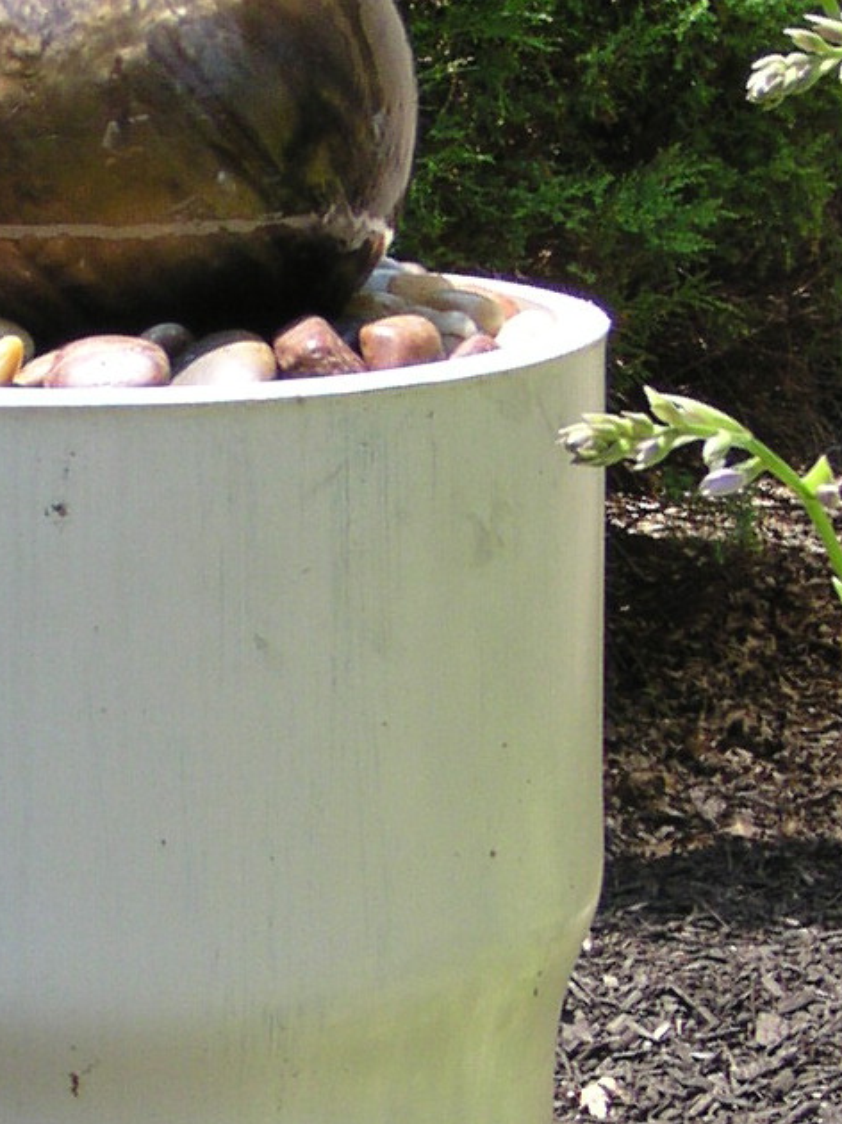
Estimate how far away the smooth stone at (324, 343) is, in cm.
229.7
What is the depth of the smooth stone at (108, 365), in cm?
222.1
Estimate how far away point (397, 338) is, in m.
2.338
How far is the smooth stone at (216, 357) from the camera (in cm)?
226.8
